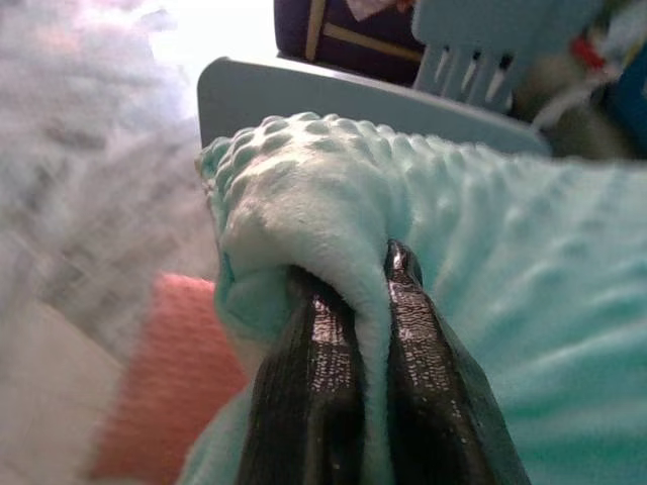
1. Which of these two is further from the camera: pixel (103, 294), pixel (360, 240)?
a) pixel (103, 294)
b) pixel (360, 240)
a
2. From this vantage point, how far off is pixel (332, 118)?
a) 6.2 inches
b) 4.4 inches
a
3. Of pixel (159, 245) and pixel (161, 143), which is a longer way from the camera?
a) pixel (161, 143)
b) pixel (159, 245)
a
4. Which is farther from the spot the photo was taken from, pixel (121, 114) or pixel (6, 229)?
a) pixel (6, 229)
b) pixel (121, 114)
b
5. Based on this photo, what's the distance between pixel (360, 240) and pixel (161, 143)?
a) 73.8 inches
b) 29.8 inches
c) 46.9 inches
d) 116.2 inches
c
